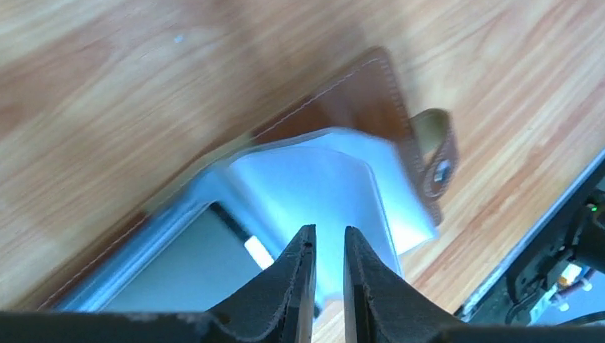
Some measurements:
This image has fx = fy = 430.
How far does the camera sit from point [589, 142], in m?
about 0.340 meters

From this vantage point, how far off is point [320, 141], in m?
about 0.160 meters

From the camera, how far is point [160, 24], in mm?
about 130 millimeters

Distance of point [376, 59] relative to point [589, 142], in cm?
about 26.3 centimeters

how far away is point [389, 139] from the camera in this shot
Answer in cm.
about 19.4 centimeters

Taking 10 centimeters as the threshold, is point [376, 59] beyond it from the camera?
yes

